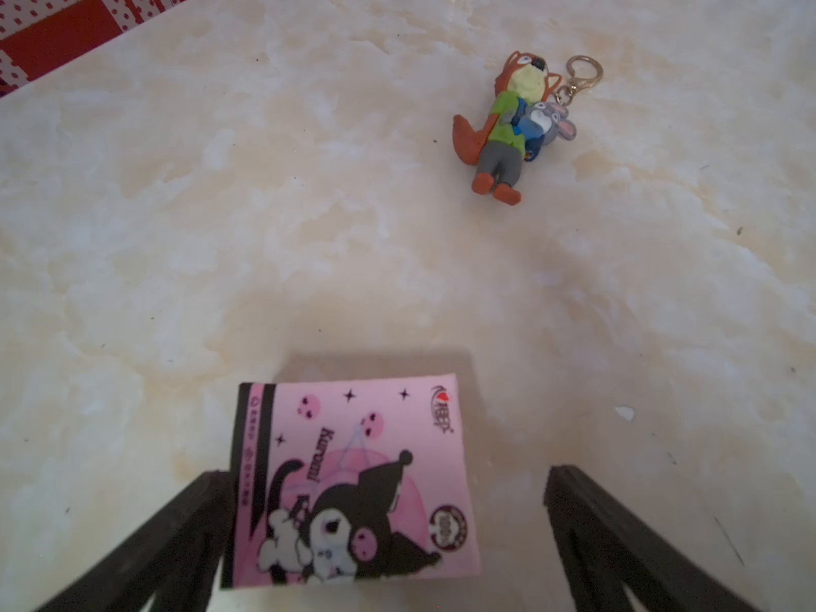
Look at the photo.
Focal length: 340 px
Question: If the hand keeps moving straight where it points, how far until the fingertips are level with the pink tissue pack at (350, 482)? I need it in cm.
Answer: 0.6 centimetres.

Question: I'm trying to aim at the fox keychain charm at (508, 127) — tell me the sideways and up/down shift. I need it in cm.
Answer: Right 5.6 centimetres, up 8.4 centimetres.

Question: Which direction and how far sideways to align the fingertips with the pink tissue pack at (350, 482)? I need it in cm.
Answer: Left 1.0 centimetres.

